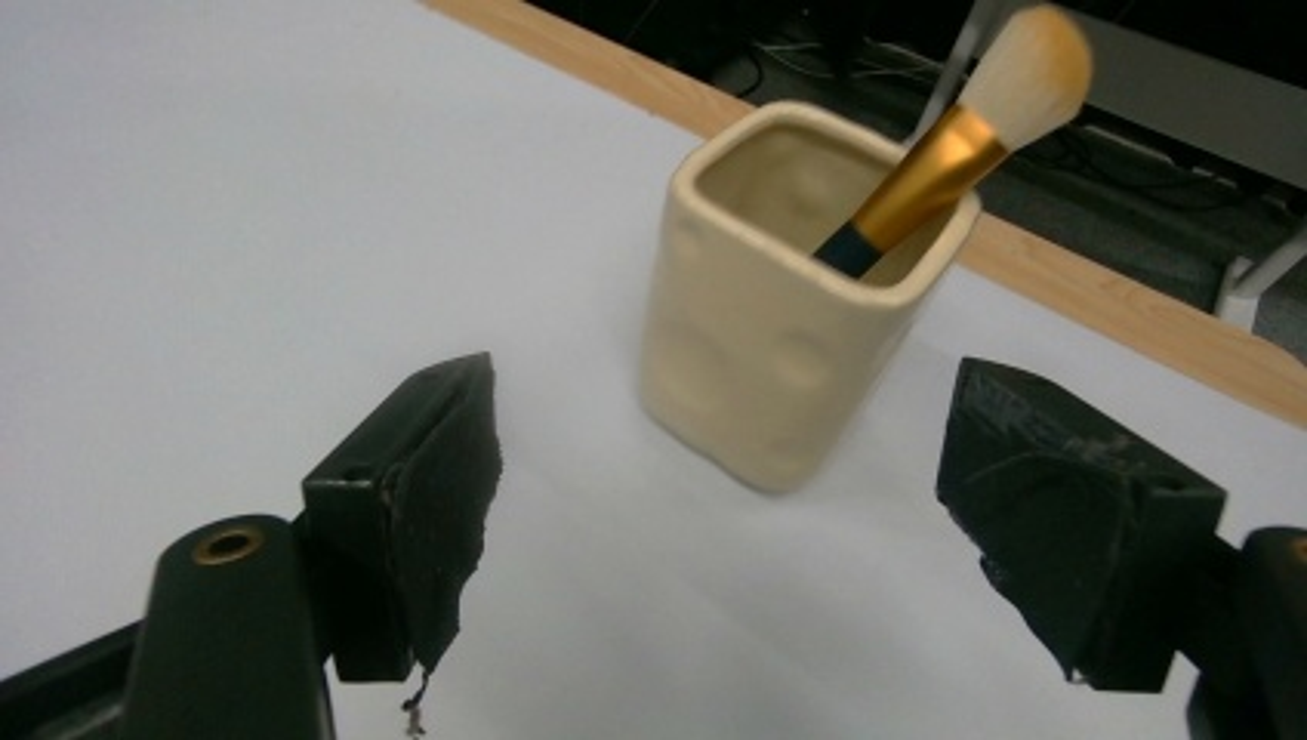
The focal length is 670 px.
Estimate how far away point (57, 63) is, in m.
0.38
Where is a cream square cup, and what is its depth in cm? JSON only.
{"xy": [775, 334], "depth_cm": 19.6}
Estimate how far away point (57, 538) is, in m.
0.21
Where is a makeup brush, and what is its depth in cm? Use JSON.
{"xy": [1028, 84], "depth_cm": 18.4}
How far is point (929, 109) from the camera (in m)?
1.62
